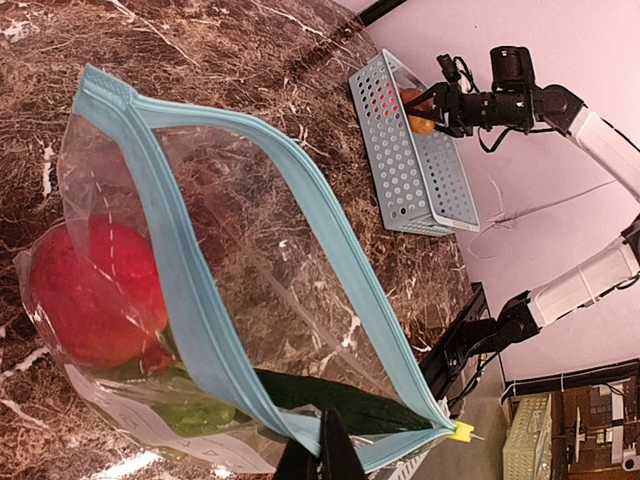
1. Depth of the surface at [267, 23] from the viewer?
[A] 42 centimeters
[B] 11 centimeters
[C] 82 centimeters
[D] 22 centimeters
A
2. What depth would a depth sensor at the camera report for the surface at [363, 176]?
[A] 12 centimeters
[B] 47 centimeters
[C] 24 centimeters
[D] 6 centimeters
B
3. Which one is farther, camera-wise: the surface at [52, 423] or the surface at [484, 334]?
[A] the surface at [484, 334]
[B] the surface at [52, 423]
A
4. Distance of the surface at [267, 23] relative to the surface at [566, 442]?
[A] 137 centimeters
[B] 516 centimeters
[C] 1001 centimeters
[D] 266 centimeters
B
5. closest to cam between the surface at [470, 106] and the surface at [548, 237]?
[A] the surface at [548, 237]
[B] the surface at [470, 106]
B
